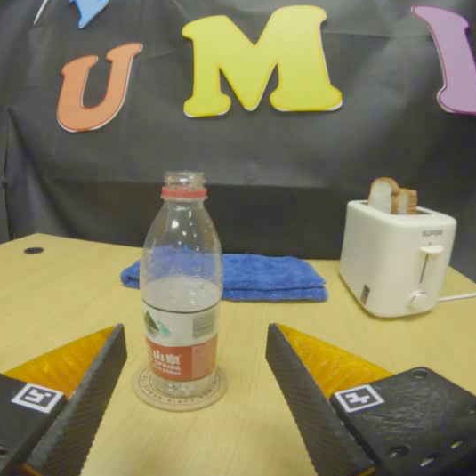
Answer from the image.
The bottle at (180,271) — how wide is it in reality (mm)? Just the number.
56
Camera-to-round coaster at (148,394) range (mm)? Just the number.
207
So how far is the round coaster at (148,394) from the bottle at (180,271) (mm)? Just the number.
157
